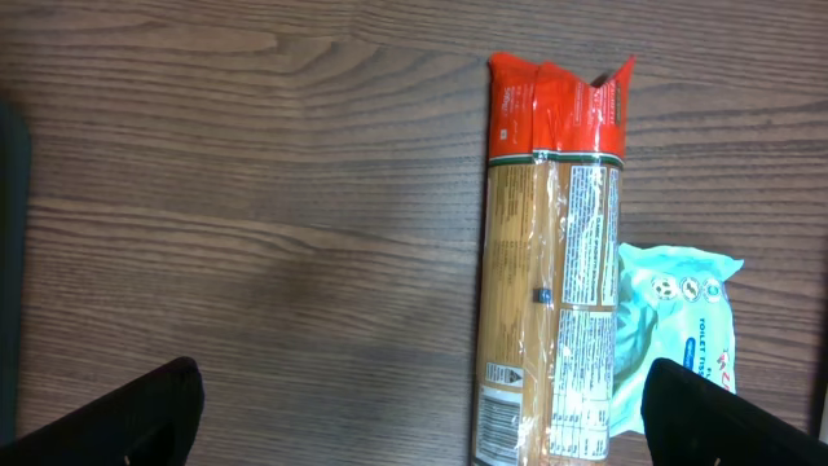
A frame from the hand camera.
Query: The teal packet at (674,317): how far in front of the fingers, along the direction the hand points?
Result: Looks like 126 mm.
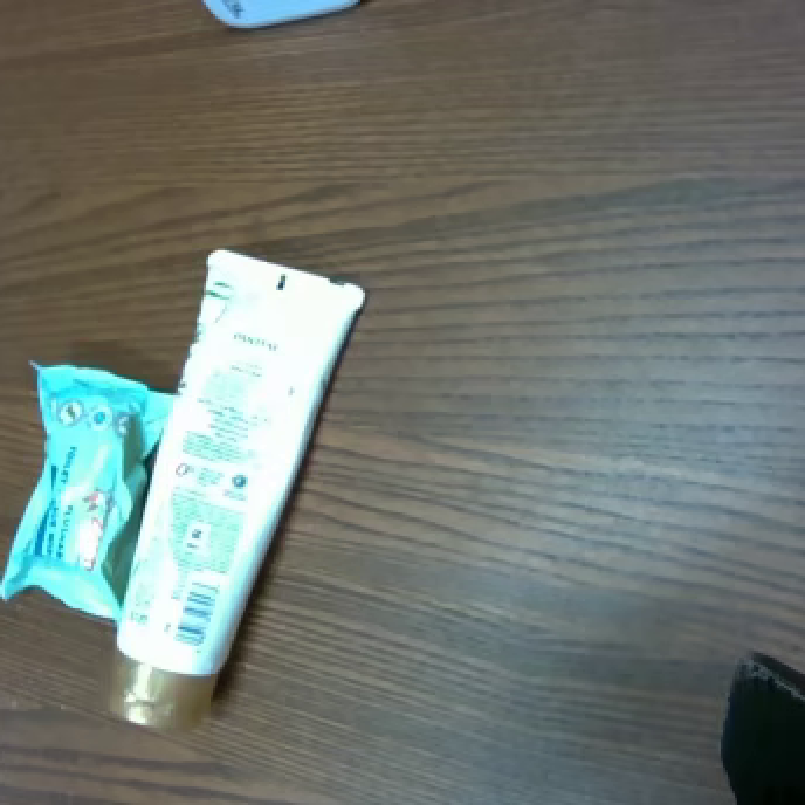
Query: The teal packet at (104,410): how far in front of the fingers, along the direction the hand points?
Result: Looks like 269 mm.
